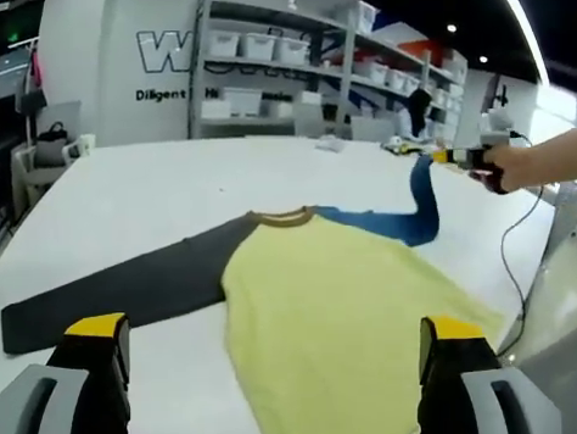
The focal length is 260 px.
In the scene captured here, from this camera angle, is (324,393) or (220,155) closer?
(324,393)

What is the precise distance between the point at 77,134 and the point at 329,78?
9.500 ft

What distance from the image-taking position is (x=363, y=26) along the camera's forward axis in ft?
7.60

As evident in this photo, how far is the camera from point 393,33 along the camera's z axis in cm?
318.4

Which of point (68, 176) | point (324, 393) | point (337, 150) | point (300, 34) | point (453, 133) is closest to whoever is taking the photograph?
point (324, 393)

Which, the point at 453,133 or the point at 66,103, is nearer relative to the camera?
the point at 66,103

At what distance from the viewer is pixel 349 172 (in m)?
0.85

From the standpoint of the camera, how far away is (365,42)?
8.233ft

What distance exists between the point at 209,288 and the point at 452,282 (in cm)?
37.6

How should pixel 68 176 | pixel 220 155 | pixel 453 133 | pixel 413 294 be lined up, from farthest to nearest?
1. pixel 453 133
2. pixel 220 155
3. pixel 68 176
4. pixel 413 294

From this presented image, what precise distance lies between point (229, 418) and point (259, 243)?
0.27 meters

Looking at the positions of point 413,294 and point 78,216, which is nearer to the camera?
point 413,294

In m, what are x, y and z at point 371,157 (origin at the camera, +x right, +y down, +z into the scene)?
(0.383, -0.265, 1.115)

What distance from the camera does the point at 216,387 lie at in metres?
0.19

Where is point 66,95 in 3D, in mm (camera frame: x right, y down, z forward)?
(-2004, -1081, 1485)

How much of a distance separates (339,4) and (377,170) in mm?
2802

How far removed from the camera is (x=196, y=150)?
0.89m

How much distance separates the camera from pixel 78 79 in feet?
4.89

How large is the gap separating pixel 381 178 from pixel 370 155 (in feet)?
1.19

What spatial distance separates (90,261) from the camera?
0.30m

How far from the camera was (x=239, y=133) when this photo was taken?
270.9cm

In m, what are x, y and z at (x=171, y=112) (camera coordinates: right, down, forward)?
(-1.209, -1.073, 2.319)

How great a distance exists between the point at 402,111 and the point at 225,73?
1834mm
